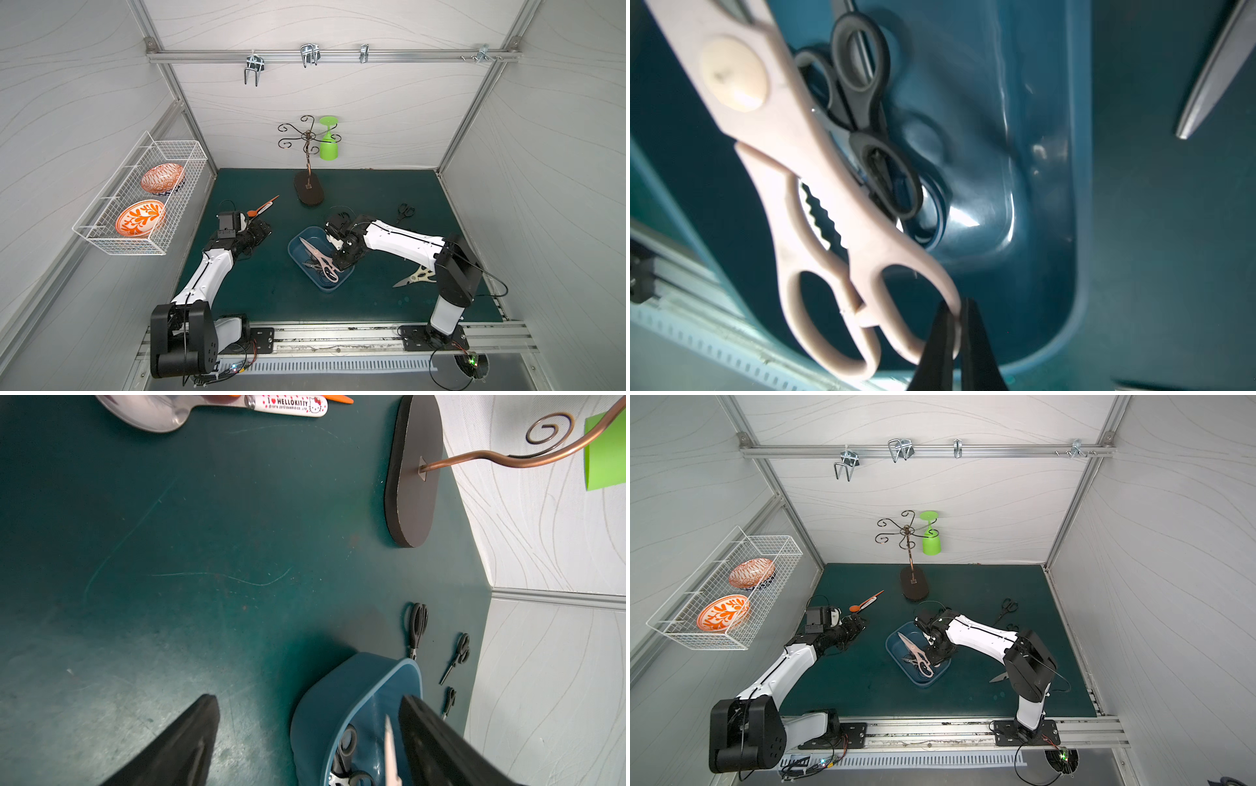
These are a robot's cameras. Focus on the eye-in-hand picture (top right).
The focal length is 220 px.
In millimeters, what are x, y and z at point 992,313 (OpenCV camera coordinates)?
(31, 68, 135)

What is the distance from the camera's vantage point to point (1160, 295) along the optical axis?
0.507 ft

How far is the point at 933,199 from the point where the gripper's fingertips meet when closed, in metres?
0.07

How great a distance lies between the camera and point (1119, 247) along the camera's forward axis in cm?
14.6

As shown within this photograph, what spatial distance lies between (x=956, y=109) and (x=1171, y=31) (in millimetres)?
109

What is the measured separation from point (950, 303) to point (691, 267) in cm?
26.5

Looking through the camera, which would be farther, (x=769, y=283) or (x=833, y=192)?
(x=769, y=283)

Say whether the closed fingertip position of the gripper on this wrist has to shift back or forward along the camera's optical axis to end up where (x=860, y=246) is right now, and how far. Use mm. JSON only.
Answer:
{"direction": "back", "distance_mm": 20}

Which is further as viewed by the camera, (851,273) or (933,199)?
(933,199)

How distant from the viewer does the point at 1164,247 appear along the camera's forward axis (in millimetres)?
143

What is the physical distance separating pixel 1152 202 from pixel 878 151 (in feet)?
0.55

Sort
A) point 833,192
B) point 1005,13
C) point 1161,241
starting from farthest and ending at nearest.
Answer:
point 1161,241
point 1005,13
point 833,192

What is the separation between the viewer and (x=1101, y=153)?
12.8cm

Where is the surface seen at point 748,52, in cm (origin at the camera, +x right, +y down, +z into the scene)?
(-4.8, -3.3, 5.4)

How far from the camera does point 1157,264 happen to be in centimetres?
14.7

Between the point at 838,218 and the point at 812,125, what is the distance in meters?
0.03

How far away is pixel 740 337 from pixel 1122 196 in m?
0.36

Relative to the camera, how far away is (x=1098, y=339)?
0.17 metres

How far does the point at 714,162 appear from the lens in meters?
0.10

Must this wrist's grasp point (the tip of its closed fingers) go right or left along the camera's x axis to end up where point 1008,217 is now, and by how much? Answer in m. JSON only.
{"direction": "right", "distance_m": 0.039}

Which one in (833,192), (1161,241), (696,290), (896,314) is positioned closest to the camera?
(833,192)

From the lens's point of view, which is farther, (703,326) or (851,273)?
(703,326)

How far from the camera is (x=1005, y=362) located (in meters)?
0.11

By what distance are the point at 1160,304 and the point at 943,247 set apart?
0.526ft

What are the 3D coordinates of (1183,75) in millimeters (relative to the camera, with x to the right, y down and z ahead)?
(122, -56, 111)

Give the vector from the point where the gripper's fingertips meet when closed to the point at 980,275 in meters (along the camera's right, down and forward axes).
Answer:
(0.021, 0.003, 0.061)

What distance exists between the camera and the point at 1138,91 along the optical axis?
4.54 inches
